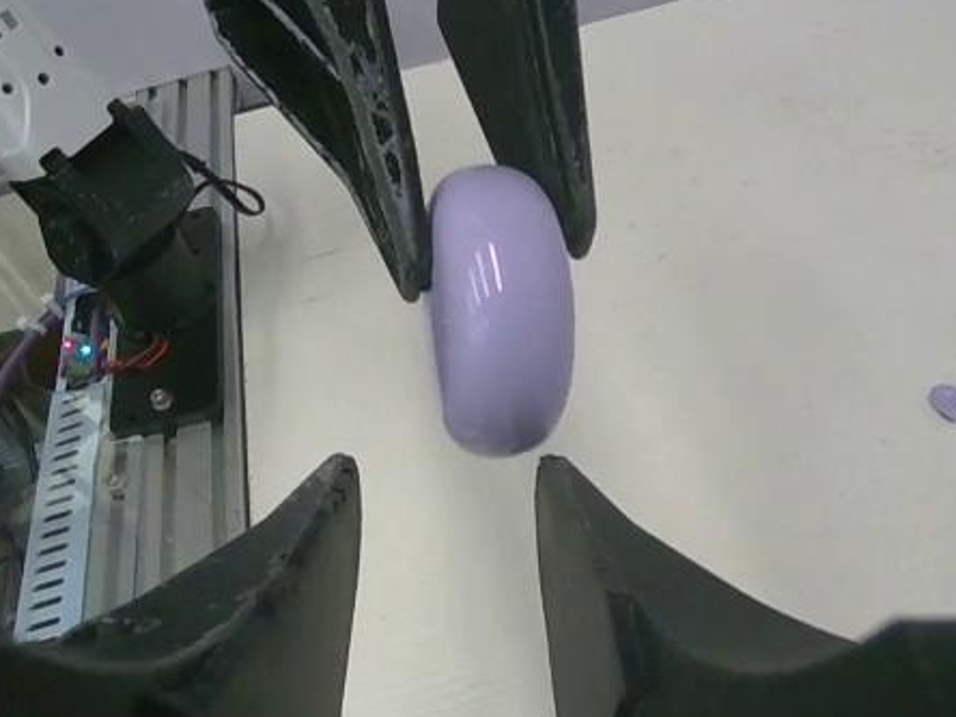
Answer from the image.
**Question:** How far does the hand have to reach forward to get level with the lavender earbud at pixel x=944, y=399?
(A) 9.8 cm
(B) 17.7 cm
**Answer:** B

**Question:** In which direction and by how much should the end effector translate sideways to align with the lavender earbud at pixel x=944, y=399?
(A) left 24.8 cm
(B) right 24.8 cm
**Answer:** B

